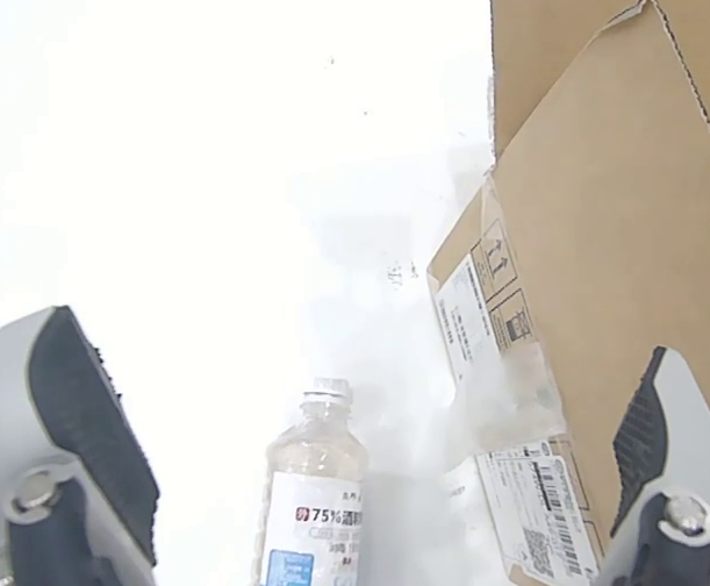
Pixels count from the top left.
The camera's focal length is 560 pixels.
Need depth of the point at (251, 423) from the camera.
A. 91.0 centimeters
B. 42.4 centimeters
B
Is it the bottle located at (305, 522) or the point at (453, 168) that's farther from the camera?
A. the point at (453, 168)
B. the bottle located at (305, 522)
A
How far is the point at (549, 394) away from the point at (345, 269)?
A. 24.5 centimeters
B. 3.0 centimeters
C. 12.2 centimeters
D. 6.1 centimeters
A
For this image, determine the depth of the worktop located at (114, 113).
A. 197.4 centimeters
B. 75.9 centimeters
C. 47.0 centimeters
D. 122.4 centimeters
C
